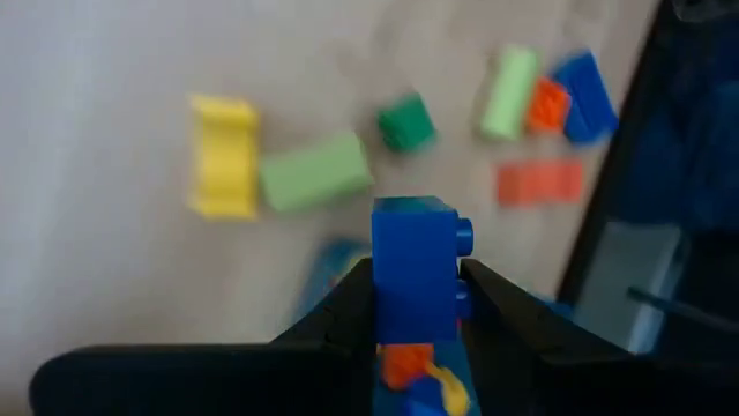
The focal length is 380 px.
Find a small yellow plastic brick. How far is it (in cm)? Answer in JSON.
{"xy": [226, 150], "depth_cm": 20.3}
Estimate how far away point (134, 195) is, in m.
0.21
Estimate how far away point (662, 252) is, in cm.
37.8
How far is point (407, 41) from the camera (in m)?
0.25
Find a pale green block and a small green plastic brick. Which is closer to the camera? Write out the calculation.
Pale green block: at (514, 82), depth ≈ 25.4 cm
Small green plastic brick: at (404, 120), depth ≈ 22.5 cm
Depths: 22.5 < 25.4
Closer to the camera: small green plastic brick
